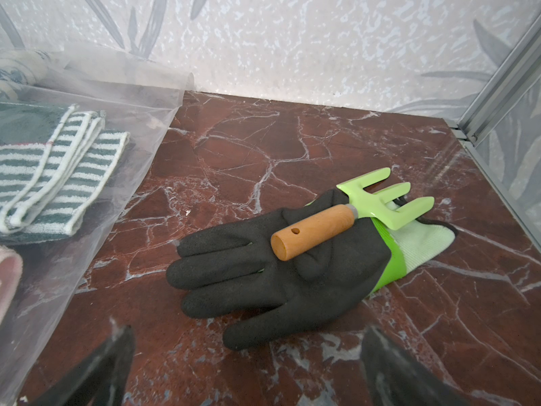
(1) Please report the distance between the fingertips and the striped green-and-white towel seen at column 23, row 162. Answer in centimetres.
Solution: 27.7 cm
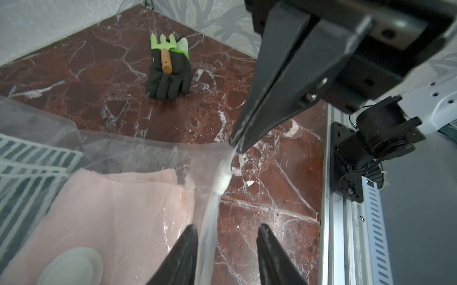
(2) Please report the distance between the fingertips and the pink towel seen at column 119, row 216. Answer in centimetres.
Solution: 18.8 cm
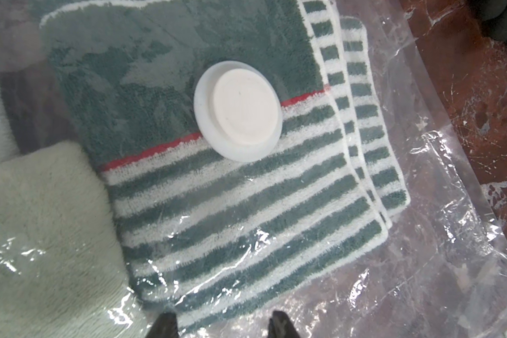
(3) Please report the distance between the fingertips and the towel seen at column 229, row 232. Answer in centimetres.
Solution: 6.5 cm
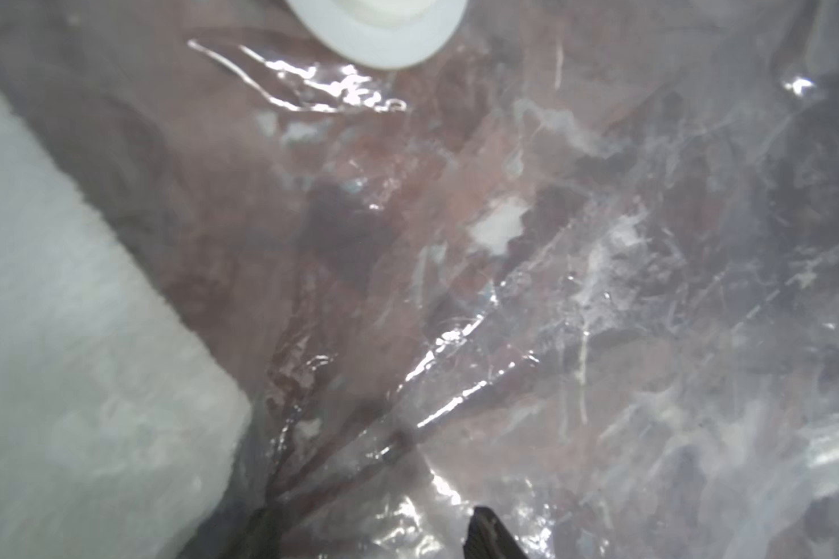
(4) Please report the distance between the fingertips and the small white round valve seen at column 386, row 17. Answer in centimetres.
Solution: 11.8 cm
